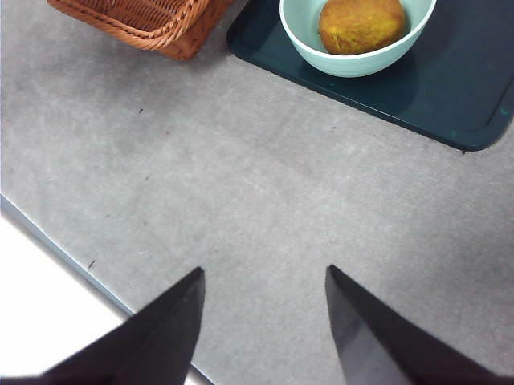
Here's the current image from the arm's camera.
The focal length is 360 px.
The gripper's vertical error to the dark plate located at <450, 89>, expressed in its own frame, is 1.7 in up.
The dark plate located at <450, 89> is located 10.3 in from the end effector's fingertips.
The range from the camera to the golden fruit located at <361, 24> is 11.4 in.
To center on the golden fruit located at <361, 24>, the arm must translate right.
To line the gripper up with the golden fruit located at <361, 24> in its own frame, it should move 3.1 in right and 3.6 in up.
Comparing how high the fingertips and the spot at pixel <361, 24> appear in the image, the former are lower.
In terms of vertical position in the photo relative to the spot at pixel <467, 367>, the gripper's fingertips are further up.
